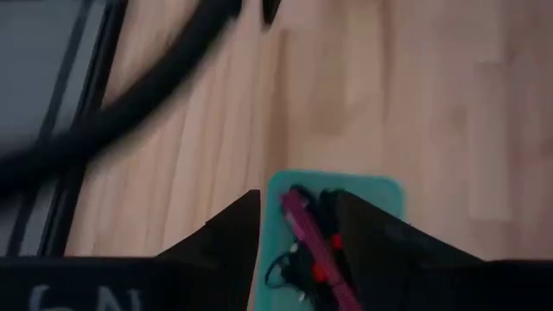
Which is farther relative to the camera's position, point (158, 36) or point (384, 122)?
point (158, 36)

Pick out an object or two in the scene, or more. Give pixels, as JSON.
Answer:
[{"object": "thick black hose", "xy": [130, 113]}]

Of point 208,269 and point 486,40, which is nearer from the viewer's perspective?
point 208,269

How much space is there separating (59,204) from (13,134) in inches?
5.13

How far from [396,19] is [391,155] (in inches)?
6.93

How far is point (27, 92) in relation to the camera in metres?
0.39

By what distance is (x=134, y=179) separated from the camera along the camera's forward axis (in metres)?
0.35

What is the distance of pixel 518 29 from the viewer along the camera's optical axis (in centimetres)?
32.8

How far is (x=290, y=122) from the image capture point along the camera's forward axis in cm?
34.2

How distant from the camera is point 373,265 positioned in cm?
7.7

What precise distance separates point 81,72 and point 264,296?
1.253ft

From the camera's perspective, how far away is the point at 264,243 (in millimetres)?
313

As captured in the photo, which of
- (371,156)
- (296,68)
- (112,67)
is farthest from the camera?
(112,67)

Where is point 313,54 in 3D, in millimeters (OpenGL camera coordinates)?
(44, 132, -356)

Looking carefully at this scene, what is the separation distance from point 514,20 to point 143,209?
1.651 feet

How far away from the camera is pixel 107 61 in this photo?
392mm

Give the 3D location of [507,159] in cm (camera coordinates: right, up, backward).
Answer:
(25.0, -0.1, -30.3)

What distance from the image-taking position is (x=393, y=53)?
343 mm
